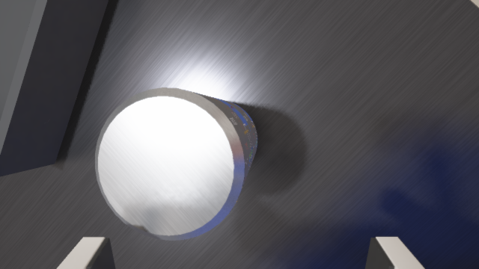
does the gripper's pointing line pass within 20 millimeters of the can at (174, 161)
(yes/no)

No.

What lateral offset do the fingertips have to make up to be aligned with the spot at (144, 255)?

Left 84 millimeters.

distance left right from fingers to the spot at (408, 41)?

Right 128 millimeters.

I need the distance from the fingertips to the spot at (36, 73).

191 millimeters.

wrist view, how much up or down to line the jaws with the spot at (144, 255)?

Down 109 millimeters.

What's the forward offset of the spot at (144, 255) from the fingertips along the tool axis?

116 millimeters.

